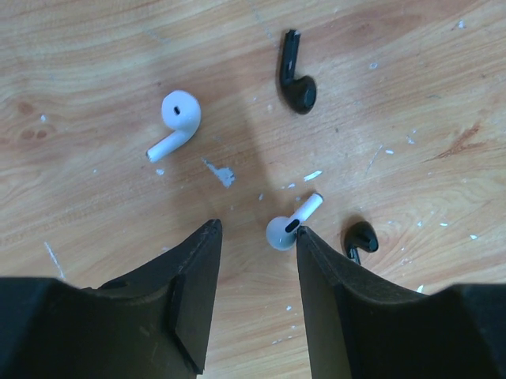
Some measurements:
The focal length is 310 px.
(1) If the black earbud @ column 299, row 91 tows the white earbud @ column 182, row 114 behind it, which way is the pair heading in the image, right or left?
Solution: right
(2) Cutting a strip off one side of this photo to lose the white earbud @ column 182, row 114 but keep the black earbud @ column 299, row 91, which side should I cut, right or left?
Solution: left
